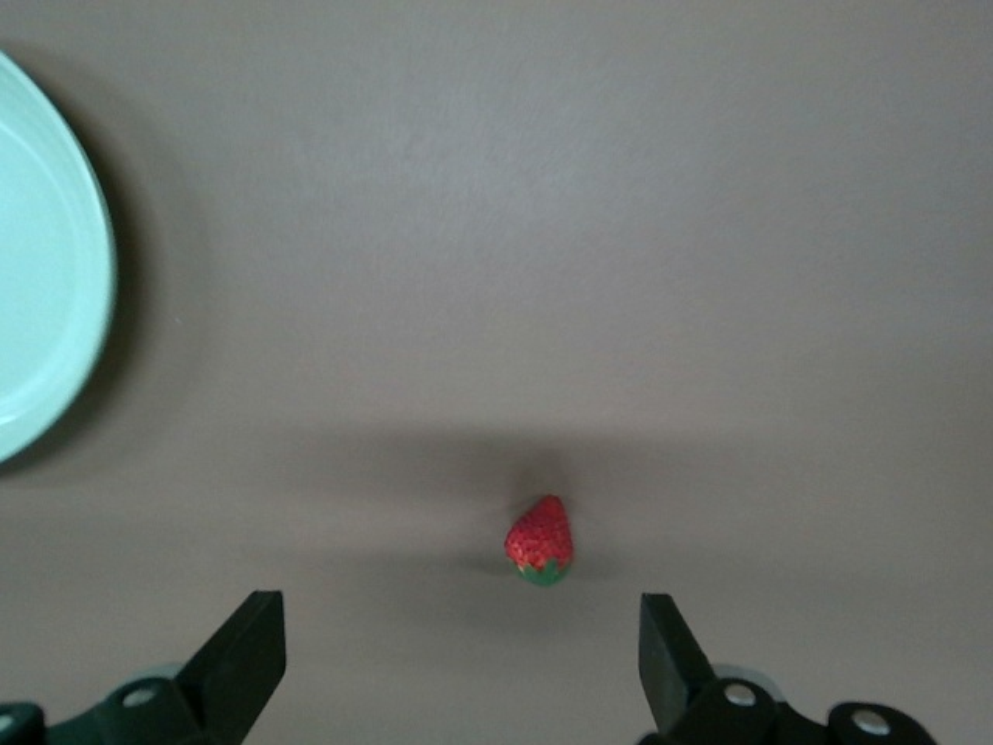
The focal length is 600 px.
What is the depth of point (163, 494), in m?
0.276
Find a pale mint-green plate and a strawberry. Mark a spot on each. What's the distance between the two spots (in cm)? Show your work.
Pale mint-green plate: at (56, 241), depth ~ 25.4 cm
Strawberry: at (539, 539), depth ~ 25.0 cm
Offset in the image plane ~ 24.0 cm
Depth offset = 25.4 - 25.0 = 0.4 cm
Straight-line distance = sqrt(offset in the image plane**2 + depth offset**2) = sqrt(24.0**2 + 0.4**2) = 24.0 cm
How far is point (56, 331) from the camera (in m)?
0.256
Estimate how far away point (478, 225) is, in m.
0.261
